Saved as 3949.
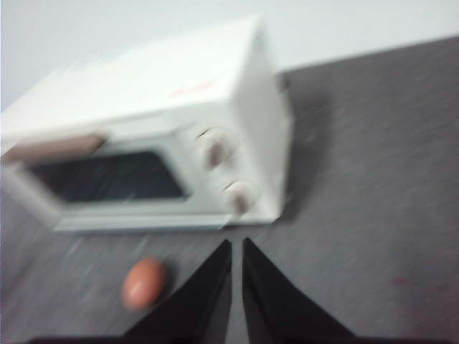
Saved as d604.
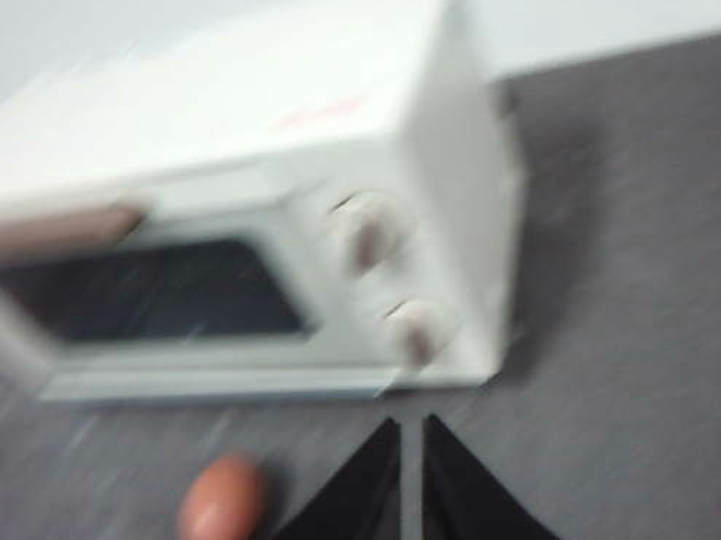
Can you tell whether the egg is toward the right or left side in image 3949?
Left.
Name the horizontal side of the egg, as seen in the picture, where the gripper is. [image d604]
Right.
